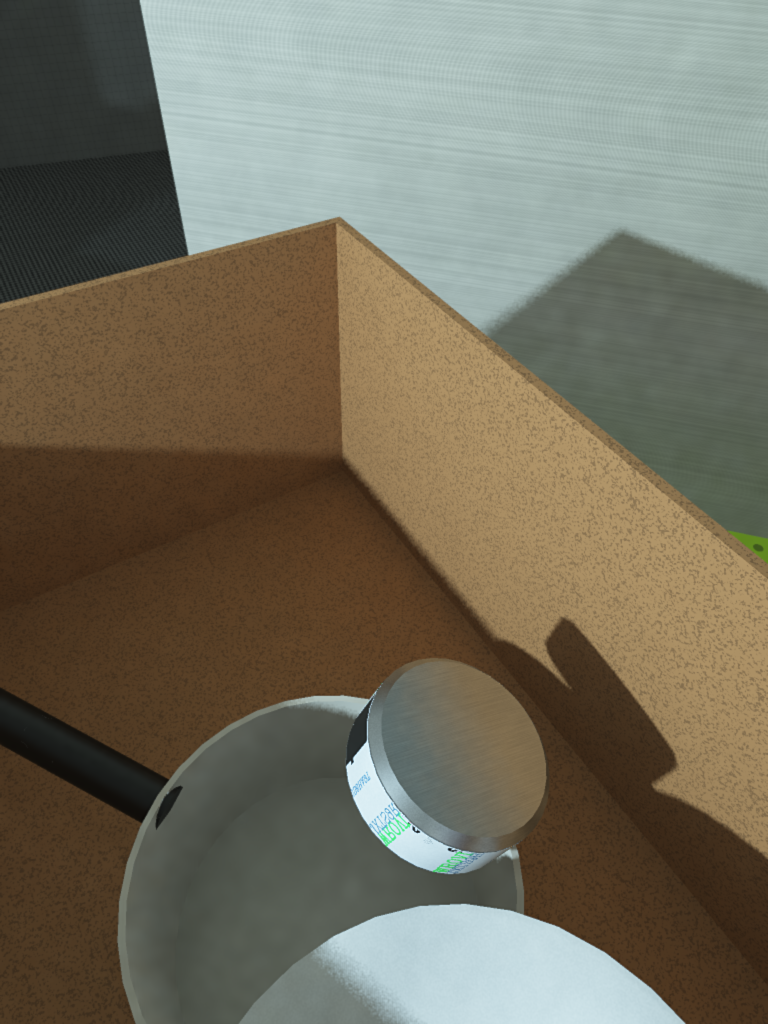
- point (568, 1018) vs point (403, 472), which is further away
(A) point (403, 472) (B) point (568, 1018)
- (A)
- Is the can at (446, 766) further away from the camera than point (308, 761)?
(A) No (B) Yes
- (A)
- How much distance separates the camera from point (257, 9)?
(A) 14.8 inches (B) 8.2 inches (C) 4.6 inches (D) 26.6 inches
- (D)
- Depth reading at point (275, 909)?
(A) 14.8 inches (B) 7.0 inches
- (A)
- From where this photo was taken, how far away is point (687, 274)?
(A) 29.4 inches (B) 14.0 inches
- (A)
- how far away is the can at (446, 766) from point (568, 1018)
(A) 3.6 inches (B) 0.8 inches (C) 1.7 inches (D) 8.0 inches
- (A)
